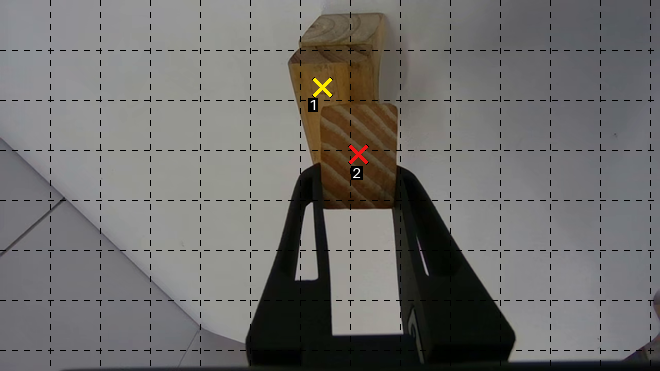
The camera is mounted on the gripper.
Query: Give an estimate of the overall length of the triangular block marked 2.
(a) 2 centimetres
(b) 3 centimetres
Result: (b) 3 centimetres
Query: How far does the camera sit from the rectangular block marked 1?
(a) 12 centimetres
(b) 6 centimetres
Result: (a) 12 centimetres
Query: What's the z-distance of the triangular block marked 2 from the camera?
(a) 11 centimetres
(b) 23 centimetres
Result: (a) 11 centimetres
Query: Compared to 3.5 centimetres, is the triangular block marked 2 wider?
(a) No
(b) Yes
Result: (a) No
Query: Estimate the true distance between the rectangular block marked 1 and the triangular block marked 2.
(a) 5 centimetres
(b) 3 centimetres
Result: (b) 3 centimetres
